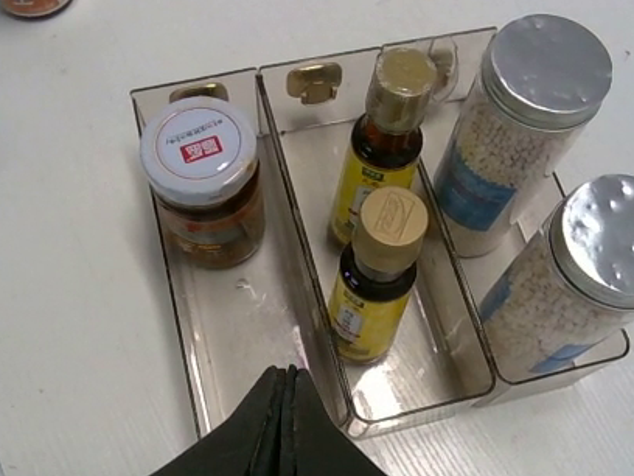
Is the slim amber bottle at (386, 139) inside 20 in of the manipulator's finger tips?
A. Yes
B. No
A
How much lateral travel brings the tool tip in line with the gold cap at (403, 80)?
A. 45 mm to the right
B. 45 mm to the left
A
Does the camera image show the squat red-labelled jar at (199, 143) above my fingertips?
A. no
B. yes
B
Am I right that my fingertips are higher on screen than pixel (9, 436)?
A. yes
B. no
A
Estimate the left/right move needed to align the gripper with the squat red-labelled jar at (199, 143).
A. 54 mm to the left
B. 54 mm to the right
A
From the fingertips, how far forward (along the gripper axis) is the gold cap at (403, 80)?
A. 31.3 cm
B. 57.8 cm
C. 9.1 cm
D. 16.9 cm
D
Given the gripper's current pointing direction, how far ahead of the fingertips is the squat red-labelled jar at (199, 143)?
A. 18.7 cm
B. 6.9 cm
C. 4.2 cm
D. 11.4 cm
A
